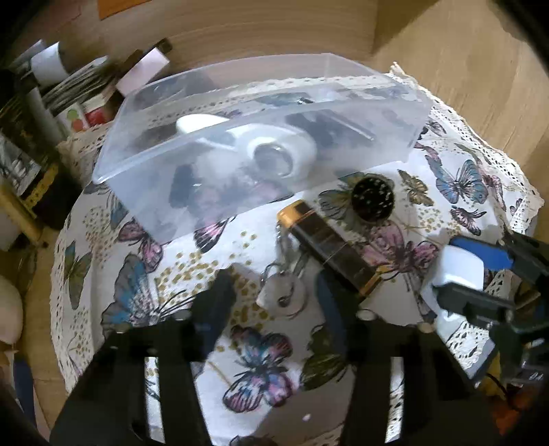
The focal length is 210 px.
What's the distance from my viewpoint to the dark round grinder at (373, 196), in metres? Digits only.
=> 0.14
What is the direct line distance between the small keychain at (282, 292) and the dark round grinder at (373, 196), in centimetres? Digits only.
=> 9
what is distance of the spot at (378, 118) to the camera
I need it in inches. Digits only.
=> 5
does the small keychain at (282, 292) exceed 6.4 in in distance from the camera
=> No
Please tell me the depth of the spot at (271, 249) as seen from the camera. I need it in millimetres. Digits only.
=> 134
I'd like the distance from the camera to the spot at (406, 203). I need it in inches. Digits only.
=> 6
